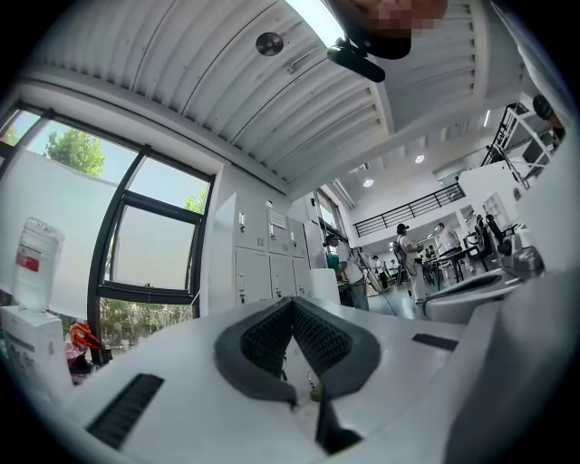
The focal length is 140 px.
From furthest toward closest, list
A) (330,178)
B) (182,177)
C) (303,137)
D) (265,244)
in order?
(330,178) → (303,137) → (182,177) → (265,244)

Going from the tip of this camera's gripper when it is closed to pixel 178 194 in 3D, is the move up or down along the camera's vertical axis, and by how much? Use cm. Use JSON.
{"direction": "up", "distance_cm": 47.1}

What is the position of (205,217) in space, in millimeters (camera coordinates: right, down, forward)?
(-938, -154, 1355)

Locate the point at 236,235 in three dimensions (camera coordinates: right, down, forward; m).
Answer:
(-0.356, 0.021, 0.869)

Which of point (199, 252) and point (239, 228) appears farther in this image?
point (199, 252)

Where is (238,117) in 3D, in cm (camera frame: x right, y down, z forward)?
(-59.3, -130.9, 123.4)

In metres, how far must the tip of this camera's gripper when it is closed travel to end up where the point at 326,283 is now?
1.561

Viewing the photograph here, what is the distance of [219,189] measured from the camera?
1.355 meters

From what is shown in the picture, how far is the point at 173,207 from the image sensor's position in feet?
3.640

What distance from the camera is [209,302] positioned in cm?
87.7

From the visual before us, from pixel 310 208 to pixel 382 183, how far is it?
5.191 m

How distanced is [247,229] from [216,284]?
1.478ft

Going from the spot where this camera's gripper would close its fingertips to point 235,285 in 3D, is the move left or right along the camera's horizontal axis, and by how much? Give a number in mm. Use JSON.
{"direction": "left", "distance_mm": 333}

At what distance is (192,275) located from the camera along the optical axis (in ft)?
3.553

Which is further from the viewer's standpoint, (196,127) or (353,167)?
(353,167)

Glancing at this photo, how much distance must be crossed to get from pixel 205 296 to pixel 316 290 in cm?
107.7

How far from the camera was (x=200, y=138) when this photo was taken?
1178mm

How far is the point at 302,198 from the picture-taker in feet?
9.585

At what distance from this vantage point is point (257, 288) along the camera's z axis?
0.849 meters

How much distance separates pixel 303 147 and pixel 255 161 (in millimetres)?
718

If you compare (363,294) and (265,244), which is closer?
(265,244)

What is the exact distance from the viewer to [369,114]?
4.297ft

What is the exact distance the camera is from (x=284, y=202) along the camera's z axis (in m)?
2.303

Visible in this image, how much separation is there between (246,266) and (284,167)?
5.724 ft

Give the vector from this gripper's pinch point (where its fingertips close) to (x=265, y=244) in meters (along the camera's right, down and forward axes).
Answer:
(-0.207, 0.042, 0.933)

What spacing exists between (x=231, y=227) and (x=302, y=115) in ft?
4.953

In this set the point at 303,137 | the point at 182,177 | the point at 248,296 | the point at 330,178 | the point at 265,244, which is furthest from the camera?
the point at 330,178
